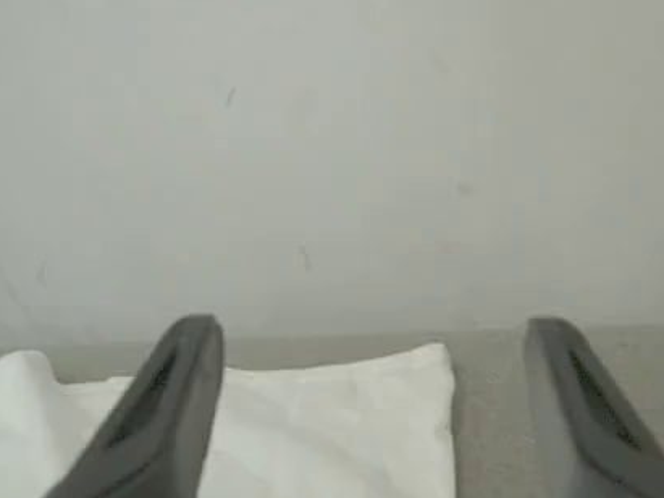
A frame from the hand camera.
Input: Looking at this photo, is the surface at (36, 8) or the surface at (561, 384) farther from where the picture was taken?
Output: surface at (36, 8)
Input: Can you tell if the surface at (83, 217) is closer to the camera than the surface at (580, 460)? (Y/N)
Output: N
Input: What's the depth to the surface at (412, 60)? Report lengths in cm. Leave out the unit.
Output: 49.7
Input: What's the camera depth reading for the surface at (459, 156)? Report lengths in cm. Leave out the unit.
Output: 52.1
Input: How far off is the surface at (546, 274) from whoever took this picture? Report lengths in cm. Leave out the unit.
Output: 54.9
